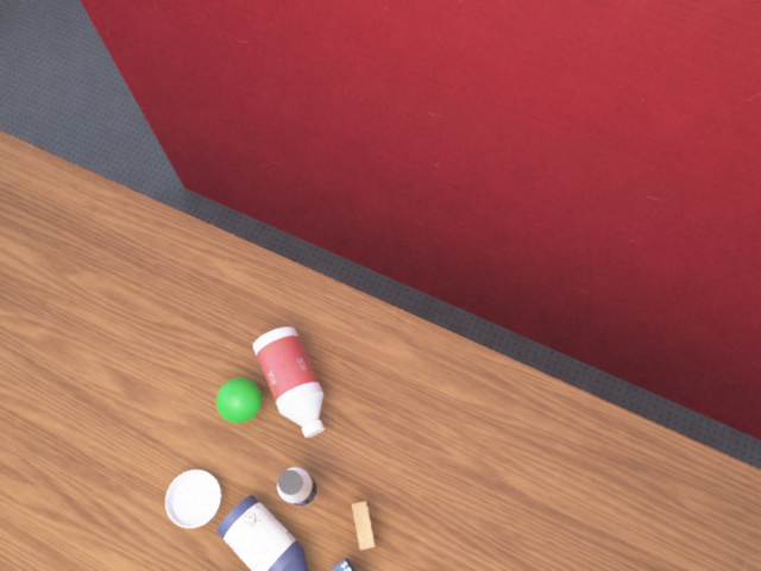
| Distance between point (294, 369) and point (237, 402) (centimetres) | 9 |
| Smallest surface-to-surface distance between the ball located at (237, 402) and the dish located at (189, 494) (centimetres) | 8 |
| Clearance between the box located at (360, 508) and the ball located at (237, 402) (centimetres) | 19 |
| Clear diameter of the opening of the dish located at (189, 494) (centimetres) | 7 |
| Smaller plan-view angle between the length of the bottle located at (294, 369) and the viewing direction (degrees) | 26 |
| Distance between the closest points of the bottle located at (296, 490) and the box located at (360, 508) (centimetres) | 5 |
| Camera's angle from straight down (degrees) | 23 |
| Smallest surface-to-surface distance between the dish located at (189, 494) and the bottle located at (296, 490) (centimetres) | 9 |
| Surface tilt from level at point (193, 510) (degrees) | 0 |
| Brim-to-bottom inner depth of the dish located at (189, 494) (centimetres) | 2 |
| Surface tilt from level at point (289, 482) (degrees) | 0 |
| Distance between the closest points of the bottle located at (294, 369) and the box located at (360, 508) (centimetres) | 11 |
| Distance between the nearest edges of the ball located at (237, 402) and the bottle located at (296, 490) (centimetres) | 10 |
